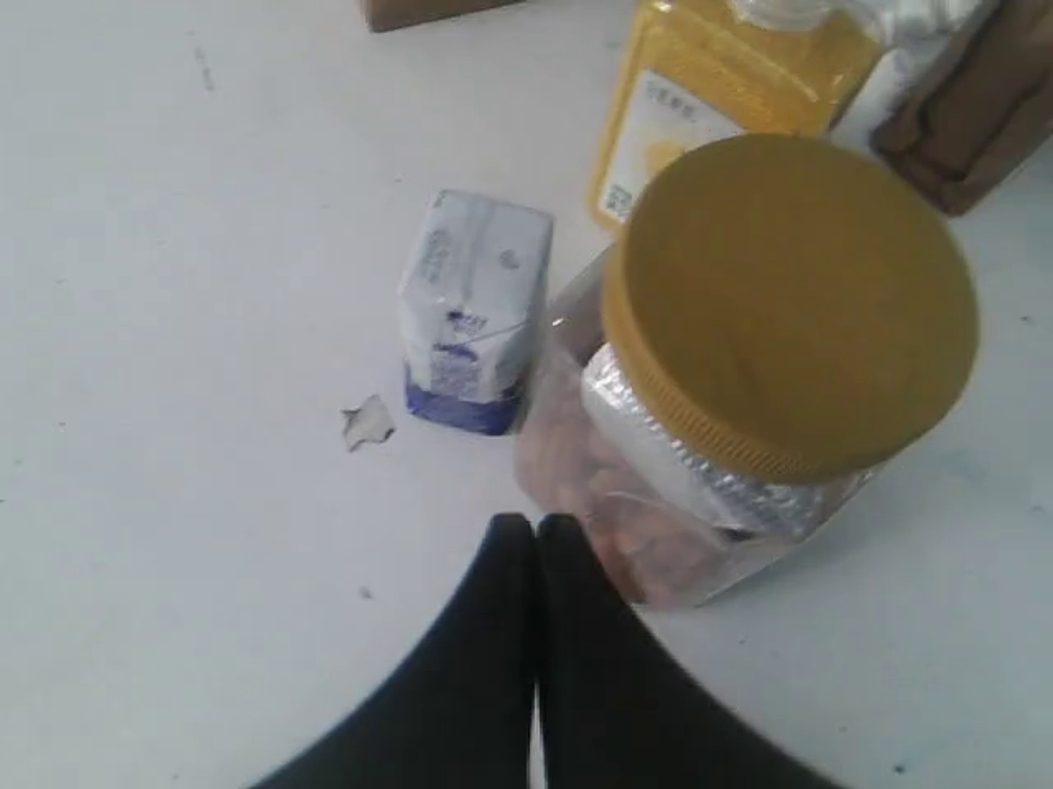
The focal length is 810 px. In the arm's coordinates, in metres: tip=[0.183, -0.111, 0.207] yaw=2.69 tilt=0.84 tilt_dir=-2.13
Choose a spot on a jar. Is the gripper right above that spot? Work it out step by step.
Jar: pixel (769, 336)
Spot straight below the gripper: (458, 696)
Offset right in the picture ≈ 0.063 m
Offset up in the picture ≈ 0.068 m
Picture right, in the arm's axes = (cos(yaw), sin(yaw)) = (cos(2.69), sin(2.69)) = (-0.900, 0.436)
Picture up, in the arm's axes = (-sin(yaw), cos(yaw)) = (-0.436, -0.900)
Move = offset right * picture right + offset up * picture up = 0.063 * (-0.900, 0.436) + 0.068 * (-0.436, -0.900) = (-0.086, -0.034) m
Goal = tip + move = (0.183, -0.111) + (-0.086, -0.034) = (0.097, -0.145) m
Distance to move = sqrt((-0.086)^2 + (-0.034)^2) = 0.092 m
Lined up (within 0.02 m)? 0.092 >= 0.02, so no
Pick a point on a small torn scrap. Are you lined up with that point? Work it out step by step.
Small torn scrap: pixel (367, 426)
Spot straight below the gripper: (458, 696)
Offset right in the picture ≈ -0.043 m
Offset up in the picture ≈ 0.102 m
Picture right, in the arm's axes = (cos(yaw), sin(yaw)) = (cos(2.69), sin(2.69)) = (-0.900, 0.436)
Picture up, in the arm's axes = (-sin(yaw), cos(yaw)) = (-0.436, -0.900)
Move = offset right * picture right + offset up * picture up = -0.043 * (-0.900, 0.436) + 0.102 * (-0.436, -0.900) = (-0.006, -0.111) m
Goal = tip + move = (0.183, -0.111) + (-0.006, -0.111) = (0.177, -0.222) m
Distance to move = sqrt((-0.006)^2 + (-0.111)^2) = 0.111 m
Lined up (within 0.02 m)? 0.111 >= 0.02, so no
